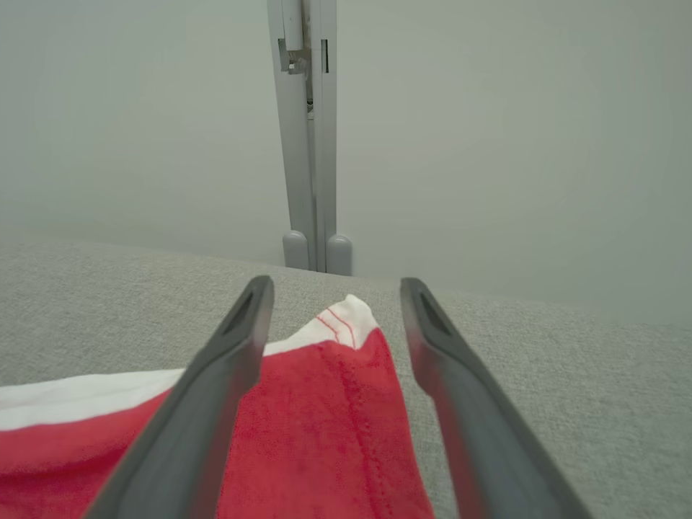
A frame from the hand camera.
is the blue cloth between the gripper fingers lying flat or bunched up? The cloth there is red and white, not blue, and it's partly folded.
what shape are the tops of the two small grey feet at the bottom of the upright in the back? Their tops are rounded, like little domes.
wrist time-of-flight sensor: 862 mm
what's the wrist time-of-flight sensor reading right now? The wrist time-of-flight sensor reads 862 mm.
camera distance: the spot seen at (309, 143) less than point (347, 62)? No
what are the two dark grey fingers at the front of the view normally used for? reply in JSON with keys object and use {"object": "gripper fingers", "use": "grasping and holding objects"}
